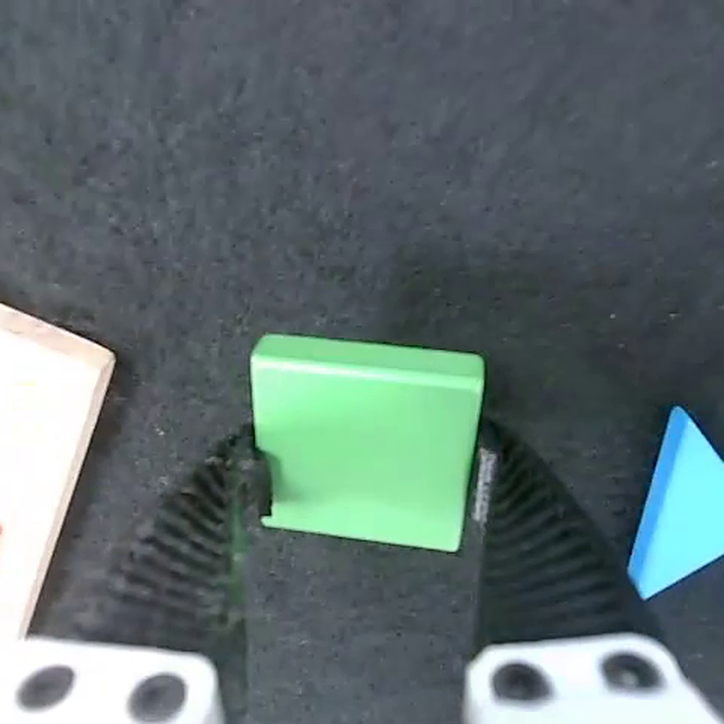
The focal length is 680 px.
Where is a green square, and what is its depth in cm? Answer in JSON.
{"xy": [365, 429], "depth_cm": 11.9}
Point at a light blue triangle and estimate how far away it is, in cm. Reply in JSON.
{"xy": [697, 513], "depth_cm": 14.9}
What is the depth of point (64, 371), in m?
0.143
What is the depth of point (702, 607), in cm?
17.1
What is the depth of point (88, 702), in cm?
7.2
